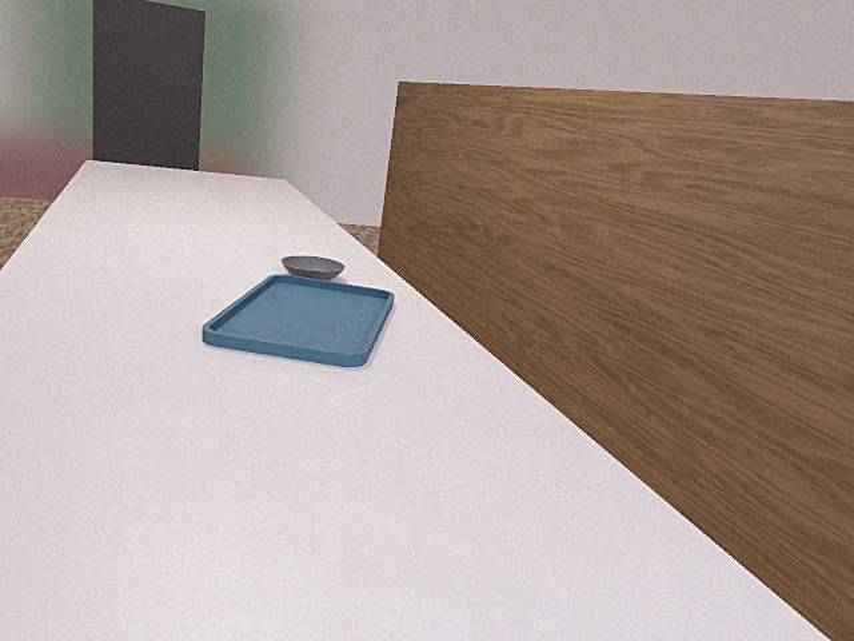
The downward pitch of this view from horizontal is 17°.
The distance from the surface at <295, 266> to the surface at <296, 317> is 224mm.
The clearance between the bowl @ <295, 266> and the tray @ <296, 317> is 9mm.
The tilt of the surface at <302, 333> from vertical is 90°.
